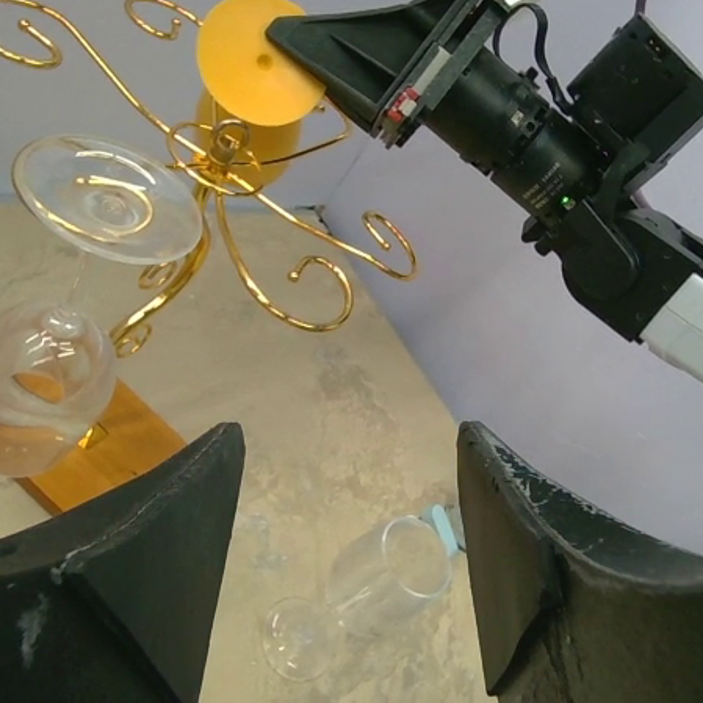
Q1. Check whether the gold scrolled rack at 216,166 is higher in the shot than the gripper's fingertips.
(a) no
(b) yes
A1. b

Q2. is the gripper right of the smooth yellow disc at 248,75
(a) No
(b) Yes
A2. b

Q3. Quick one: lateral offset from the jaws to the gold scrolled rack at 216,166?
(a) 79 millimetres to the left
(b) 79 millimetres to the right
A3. a

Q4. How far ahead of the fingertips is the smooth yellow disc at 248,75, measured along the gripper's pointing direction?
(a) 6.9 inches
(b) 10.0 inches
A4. b

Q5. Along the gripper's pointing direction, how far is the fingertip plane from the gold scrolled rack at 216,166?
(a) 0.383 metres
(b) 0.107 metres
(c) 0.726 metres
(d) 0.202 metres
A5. d

